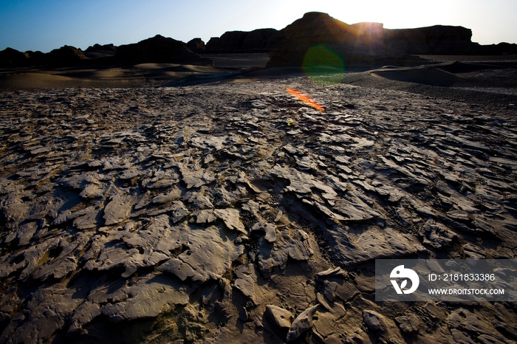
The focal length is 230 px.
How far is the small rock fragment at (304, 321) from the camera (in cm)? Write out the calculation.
Edges: (318, 304), (287, 342)
Physical span: about 25.7 cm
Apparent span = sqrt((318 - 287)^2 + (342 - 304)^2) = 49 px
Distance from the camera = focal length * physical span / apparent span = 230 * 25.7 / 49 = 120.6 cm
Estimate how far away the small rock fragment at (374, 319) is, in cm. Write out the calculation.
Edges: (363, 321), (384, 321)
Physical span: about 11.3 cm
Apparent span = 384 - 363 = 21 px
Distance from the camera = focal length * physical span / apparent span = 230 * 11.3 / 21 = 123.8 cm
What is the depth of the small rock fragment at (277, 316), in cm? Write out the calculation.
Edges: (265, 307), (292, 317)
Physical span: about 15.8 cm
Apparent span = sqrt((292 - 265)^2 + (317 - 307)^2) = 29 px
Distance from the camera = focal length * physical span / apparent span = 230 * 15.8 / 29 = 125.3 cm
